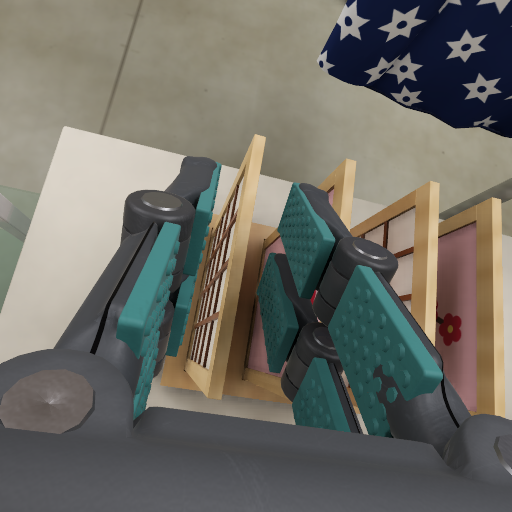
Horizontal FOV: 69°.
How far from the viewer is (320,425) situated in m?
0.089

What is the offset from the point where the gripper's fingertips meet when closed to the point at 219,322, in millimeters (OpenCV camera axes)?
(-11, 30, 38)

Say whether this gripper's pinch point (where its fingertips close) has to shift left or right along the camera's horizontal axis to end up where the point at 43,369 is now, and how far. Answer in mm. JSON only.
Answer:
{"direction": "left", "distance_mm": 17}

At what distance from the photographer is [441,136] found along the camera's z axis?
4.744 feet

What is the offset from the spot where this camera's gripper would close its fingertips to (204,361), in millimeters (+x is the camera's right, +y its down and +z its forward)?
(-22, 56, 68)

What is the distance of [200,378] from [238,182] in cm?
11.2

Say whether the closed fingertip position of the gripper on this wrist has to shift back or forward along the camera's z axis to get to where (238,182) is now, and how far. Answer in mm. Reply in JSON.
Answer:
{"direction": "forward", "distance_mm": 92}

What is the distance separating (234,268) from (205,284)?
0.441ft

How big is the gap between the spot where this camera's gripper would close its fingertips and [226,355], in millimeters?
54

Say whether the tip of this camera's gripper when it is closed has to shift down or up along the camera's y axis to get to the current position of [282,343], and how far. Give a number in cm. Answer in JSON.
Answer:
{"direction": "down", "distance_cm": 2.7}

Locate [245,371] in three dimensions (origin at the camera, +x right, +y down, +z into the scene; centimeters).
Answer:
(-0.9, 9.8, 31.6)

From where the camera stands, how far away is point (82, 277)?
0.336m

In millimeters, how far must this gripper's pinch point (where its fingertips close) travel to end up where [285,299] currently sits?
22

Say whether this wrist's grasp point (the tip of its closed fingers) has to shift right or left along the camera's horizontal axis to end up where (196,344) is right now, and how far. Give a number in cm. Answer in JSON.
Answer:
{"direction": "left", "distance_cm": 4.0}

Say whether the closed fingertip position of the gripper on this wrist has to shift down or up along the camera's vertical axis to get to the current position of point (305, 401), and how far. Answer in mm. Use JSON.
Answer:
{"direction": "down", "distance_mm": 40}

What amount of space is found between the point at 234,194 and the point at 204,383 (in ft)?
0.391

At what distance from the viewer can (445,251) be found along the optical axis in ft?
0.804

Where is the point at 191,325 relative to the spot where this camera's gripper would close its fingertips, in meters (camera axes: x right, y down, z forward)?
(-0.051, 0.060, 0.191)

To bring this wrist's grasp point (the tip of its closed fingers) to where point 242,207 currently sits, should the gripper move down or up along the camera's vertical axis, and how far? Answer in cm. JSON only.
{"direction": "up", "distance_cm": 2.3}

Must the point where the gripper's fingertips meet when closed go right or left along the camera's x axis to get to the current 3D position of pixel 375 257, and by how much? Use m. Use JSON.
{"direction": "right", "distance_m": 0.034}
